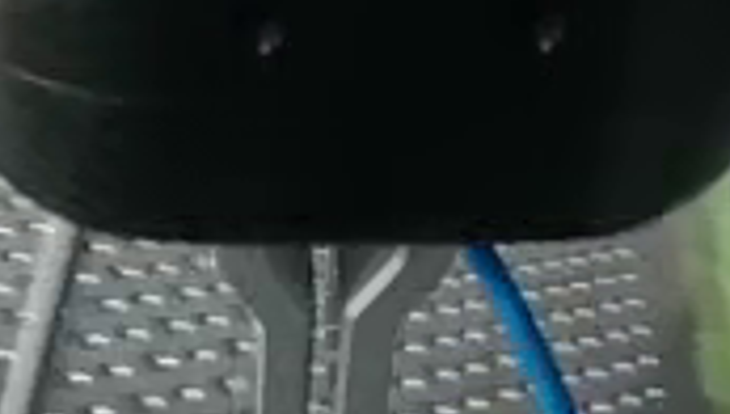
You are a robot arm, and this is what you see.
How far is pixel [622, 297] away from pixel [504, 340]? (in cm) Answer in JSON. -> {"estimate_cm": 7.5}
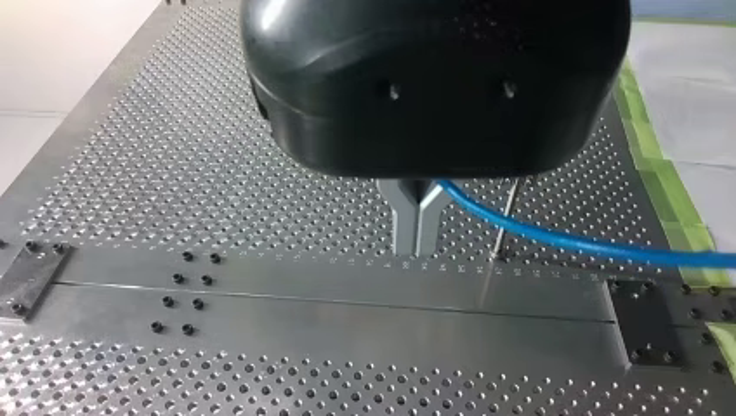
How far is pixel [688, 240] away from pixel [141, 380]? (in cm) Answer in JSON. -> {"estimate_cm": 59.3}
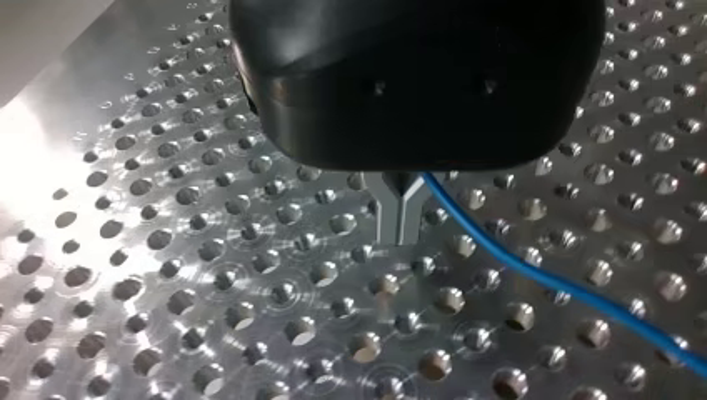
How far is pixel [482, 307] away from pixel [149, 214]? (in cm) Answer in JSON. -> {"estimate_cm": 12.2}
